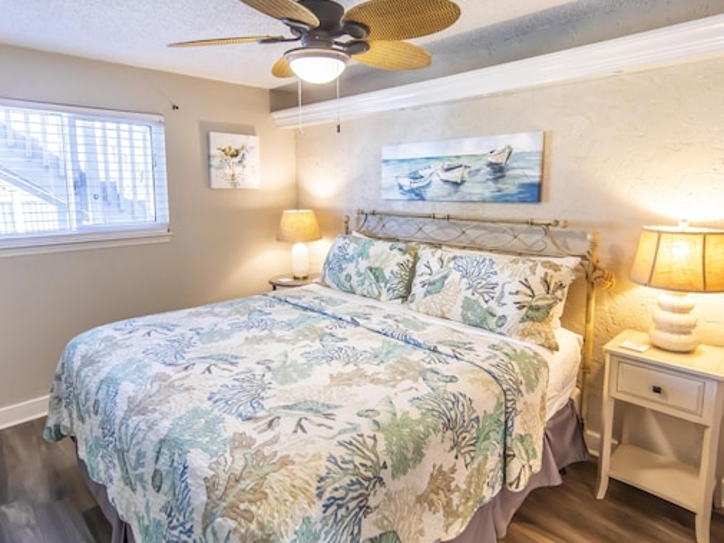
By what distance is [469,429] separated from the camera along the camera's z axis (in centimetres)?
163

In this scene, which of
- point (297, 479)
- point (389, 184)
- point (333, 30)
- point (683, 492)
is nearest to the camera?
point (297, 479)

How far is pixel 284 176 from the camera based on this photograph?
165 inches

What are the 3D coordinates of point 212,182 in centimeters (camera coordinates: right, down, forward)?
(-119, -70, 370)

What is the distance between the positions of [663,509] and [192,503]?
2.14 meters

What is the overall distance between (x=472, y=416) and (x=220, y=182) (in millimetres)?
2866

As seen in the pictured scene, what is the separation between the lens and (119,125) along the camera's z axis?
3213 millimetres

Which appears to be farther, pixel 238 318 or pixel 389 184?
pixel 389 184

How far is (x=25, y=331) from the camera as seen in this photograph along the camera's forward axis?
9.51 feet

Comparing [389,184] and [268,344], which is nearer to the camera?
[268,344]

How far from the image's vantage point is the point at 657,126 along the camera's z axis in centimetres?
226

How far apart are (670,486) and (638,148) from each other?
5.21 feet

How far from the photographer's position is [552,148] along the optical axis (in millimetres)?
2612

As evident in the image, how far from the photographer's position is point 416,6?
5.01 ft

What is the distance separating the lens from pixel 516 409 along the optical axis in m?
1.84

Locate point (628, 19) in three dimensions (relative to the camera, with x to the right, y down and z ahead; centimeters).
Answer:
(130, -123, 232)

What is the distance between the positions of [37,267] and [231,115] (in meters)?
1.80

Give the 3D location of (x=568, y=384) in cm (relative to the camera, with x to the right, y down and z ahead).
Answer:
(101, 55, 230)

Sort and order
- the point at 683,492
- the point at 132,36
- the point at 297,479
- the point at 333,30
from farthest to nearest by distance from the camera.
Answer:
the point at 132,36, the point at 683,492, the point at 333,30, the point at 297,479

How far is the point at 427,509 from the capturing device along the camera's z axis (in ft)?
4.81

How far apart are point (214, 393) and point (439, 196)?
2062 mm

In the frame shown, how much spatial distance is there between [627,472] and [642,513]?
0.18 meters

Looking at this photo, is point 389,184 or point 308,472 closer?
point 308,472
